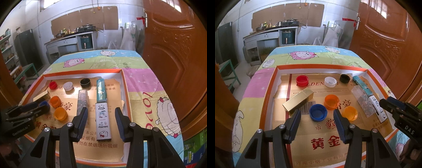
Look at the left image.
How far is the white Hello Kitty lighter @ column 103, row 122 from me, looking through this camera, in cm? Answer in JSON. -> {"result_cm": 13.6}
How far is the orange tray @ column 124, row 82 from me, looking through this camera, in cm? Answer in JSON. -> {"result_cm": 18.5}
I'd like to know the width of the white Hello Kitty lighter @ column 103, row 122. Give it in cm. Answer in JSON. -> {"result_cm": 2.4}
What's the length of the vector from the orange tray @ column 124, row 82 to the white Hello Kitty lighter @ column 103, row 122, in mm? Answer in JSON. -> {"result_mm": 104}
